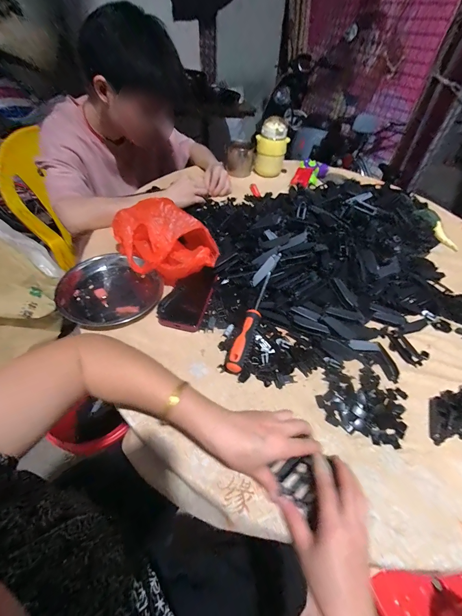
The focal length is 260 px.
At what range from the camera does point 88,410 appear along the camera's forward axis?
0.953 m

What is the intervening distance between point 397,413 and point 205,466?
1.000ft

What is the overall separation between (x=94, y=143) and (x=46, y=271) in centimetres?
49.5

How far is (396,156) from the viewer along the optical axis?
2.164 m

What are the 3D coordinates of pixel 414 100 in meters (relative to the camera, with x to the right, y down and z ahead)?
(1.344, -1.517, 1.909)

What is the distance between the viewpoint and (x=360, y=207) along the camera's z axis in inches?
26.16

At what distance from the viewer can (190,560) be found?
434 millimetres

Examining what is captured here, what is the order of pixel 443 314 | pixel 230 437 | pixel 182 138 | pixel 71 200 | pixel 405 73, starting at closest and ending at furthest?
pixel 230 437 < pixel 443 314 < pixel 71 200 < pixel 182 138 < pixel 405 73

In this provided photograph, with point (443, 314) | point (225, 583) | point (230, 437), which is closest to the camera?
point (230, 437)

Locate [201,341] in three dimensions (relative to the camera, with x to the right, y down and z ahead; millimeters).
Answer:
(-52, 59, 460)

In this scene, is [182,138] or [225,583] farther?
[182,138]

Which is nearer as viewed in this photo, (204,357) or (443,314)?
(204,357)

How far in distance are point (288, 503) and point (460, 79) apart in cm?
278.0

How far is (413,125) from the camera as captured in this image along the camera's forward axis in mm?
2012

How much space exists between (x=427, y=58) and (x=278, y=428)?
269.0cm

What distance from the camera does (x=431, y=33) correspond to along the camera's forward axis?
1.744 metres

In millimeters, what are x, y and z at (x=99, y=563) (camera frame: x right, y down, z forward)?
(-125, 242, 248)

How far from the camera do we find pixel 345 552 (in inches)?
10.20

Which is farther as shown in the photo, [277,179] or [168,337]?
[277,179]

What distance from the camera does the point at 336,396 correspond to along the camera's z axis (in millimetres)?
416

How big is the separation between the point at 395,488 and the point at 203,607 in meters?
0.346

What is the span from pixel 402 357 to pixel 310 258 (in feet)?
0.822

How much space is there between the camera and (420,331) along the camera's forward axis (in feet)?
1.705
